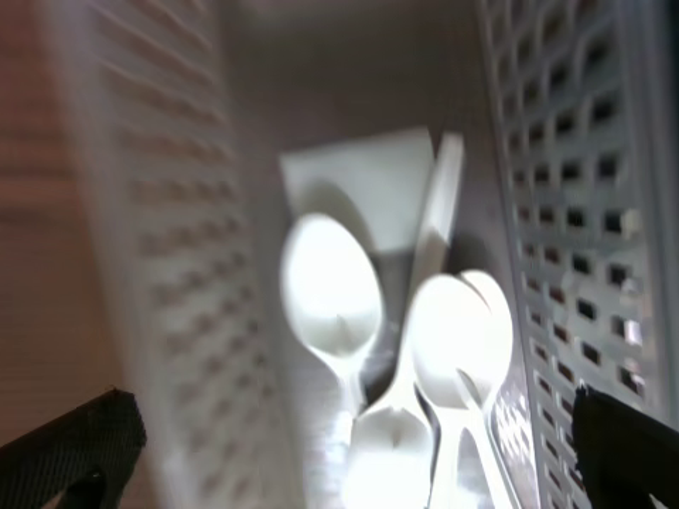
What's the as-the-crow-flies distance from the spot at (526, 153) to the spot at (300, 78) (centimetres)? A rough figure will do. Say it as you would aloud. Nine centimetres
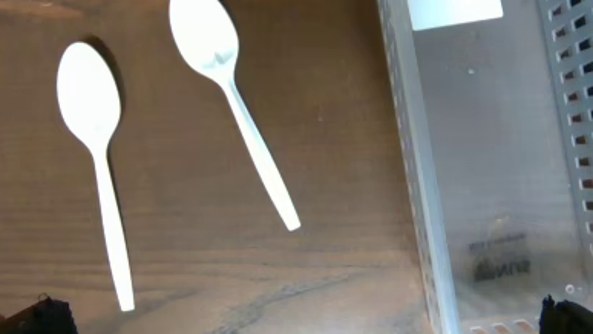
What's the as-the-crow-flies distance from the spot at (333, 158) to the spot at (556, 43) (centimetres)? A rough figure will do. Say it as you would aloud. Sixteen centimetres
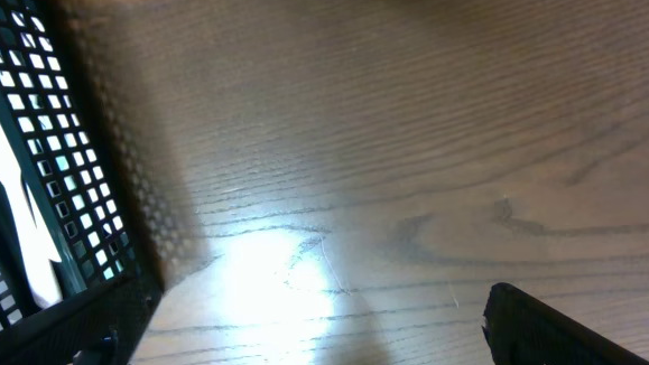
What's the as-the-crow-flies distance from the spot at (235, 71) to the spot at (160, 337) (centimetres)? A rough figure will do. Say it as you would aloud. Twenty-two centimetres
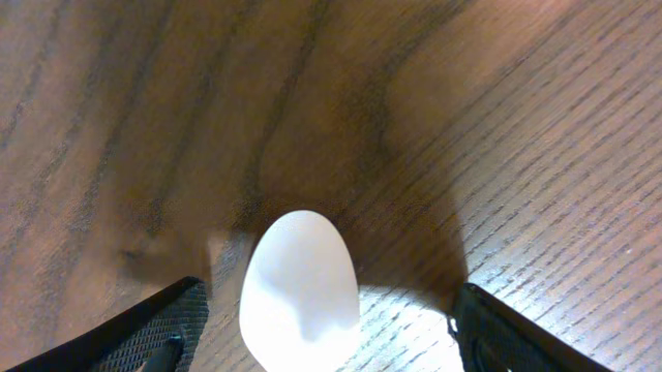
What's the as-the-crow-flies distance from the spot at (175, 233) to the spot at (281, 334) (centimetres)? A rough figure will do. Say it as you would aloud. Four centimetres
